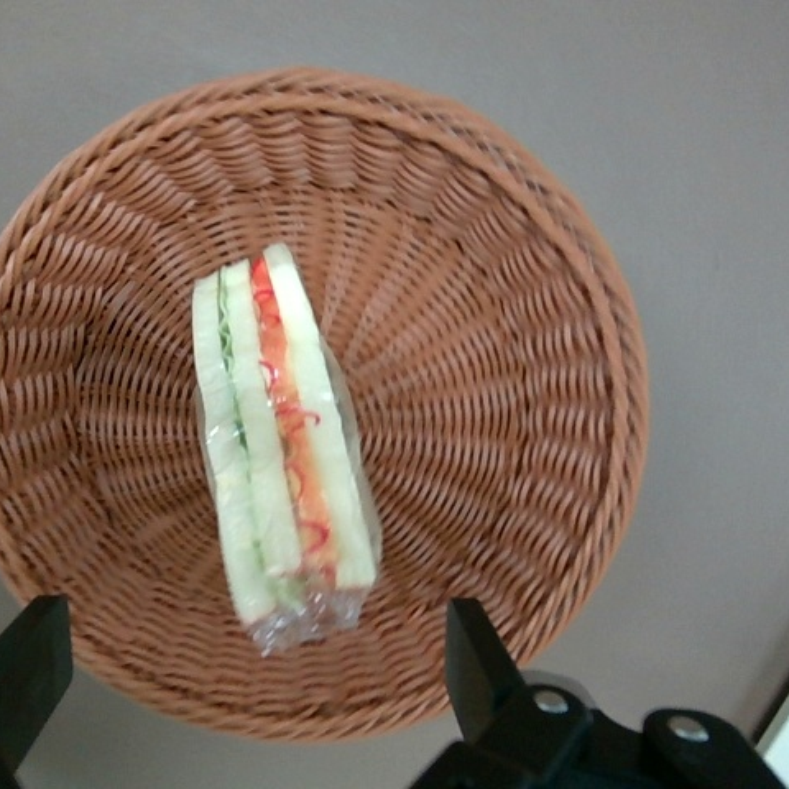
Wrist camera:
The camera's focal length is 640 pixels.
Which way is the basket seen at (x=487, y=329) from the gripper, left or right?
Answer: right
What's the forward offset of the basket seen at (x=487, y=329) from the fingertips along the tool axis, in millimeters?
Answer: 145mm
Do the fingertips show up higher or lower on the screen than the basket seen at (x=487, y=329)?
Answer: lower
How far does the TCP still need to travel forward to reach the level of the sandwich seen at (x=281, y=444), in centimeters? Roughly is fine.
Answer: 6cm
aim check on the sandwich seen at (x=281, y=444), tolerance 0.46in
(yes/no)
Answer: no
